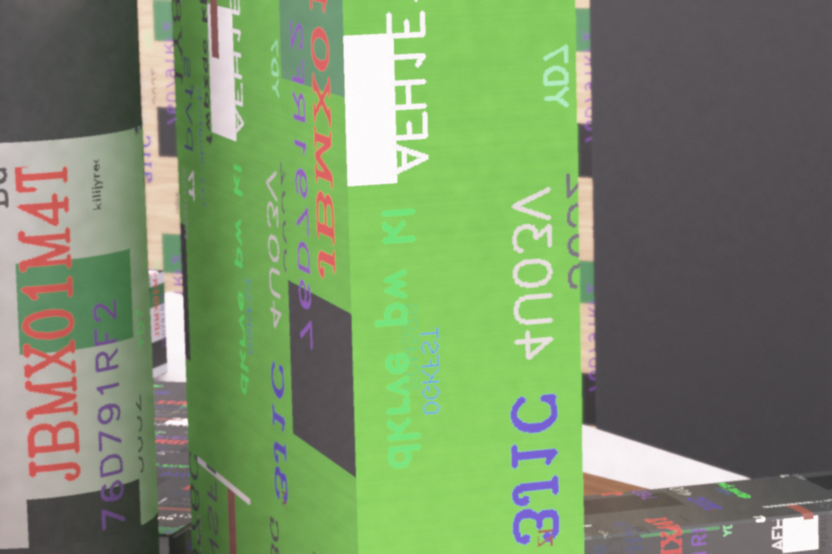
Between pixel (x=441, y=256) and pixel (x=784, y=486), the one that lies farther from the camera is pixel (x=784, y=486).
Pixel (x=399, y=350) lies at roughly 71 cm from the camera.
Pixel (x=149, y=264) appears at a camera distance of 381 cm.
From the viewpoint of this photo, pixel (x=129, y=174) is 81 cm away.
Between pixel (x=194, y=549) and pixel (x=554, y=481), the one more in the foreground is pixel (x=554, y=481).
